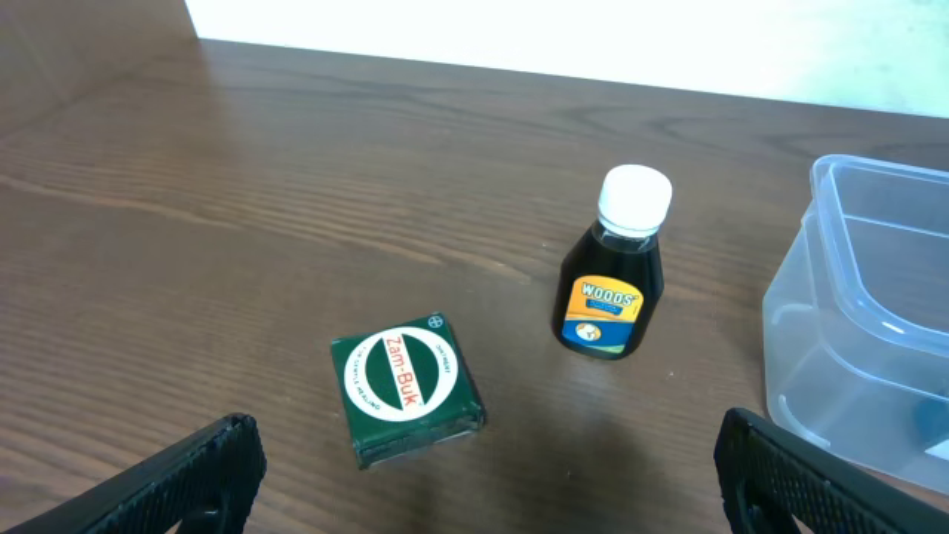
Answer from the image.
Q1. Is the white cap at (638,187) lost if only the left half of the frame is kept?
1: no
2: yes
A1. 2

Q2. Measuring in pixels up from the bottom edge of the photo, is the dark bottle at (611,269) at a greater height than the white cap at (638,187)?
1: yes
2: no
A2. 2

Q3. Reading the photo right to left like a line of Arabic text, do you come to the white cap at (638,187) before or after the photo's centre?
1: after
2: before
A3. 2

